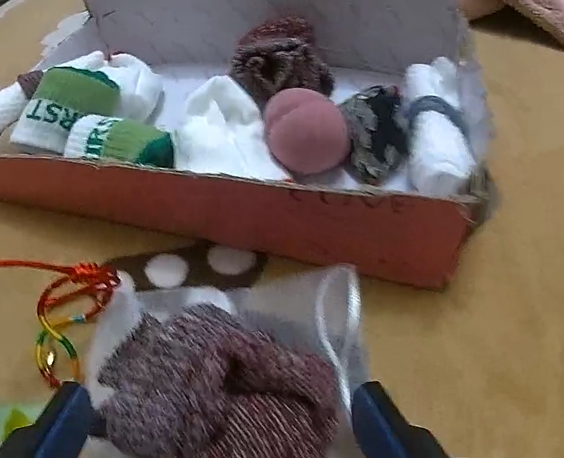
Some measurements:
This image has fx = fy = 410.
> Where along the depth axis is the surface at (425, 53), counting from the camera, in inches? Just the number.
9.4
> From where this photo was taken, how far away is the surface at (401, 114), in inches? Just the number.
7.3
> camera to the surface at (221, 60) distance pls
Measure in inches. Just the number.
11.6
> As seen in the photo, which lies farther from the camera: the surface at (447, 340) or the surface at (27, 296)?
surface at (27, 296)
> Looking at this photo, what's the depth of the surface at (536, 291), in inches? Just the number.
6.1
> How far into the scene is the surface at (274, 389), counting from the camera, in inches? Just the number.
4.3
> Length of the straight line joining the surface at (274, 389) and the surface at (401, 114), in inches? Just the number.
5.4
